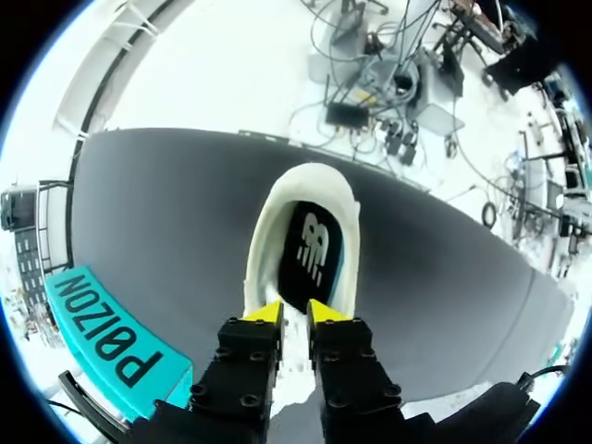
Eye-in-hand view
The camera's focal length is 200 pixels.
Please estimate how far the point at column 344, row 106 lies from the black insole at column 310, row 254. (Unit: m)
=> 0.877 m
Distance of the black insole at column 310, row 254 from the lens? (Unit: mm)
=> 154 mm
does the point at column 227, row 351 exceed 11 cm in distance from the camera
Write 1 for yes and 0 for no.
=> 0
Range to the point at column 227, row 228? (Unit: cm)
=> 22.1 cm
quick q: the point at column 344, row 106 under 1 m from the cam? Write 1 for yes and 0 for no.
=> 1
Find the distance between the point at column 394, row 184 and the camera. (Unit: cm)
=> 20.0 cm
